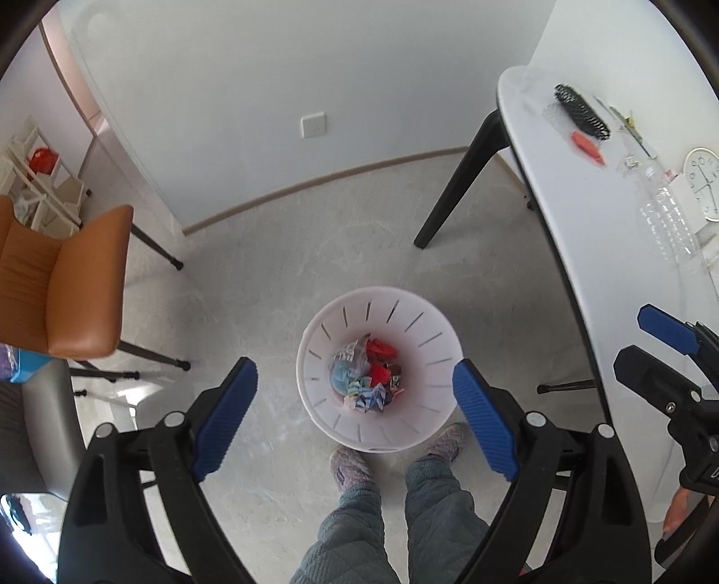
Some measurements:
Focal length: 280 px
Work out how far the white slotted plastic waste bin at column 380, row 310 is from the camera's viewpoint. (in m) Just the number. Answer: 0.501
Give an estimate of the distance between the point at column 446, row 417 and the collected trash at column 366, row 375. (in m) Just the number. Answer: 0.244
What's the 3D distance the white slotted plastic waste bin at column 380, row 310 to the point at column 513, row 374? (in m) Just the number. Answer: 0.772
